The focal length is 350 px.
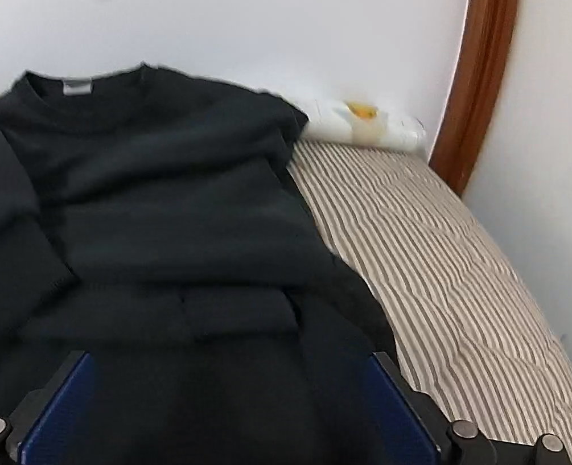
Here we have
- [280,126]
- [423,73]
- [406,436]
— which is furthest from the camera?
[423,73]

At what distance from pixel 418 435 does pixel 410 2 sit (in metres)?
0.537

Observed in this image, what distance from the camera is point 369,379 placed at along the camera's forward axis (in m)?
0.106

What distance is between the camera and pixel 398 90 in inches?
19.47

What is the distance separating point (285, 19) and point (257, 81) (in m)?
0.096

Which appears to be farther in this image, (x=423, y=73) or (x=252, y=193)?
(x=423, y=73)

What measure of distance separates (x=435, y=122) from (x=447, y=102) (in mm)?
42

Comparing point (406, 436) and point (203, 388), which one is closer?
point (406, 436)

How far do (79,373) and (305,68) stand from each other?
45.9 centimetres

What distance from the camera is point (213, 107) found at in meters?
0.364

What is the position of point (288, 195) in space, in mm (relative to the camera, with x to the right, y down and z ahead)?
(3, -30, 283)

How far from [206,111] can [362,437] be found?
0.338m

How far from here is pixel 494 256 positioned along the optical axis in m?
0.326

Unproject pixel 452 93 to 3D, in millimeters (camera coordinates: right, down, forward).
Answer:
(280, -228, 502)

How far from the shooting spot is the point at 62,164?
28.3 cm

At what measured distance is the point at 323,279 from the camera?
0.714 ft

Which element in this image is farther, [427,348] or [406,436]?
[427,348]

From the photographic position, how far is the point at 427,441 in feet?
0.225

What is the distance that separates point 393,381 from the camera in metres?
0.094

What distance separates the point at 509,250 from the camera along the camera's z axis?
0.451m

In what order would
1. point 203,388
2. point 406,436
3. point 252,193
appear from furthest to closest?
point 252,193
point 203,388
point 406,436

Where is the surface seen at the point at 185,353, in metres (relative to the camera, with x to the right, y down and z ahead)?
(-0.050, 0.062, 0.167)

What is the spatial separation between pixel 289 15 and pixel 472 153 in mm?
349
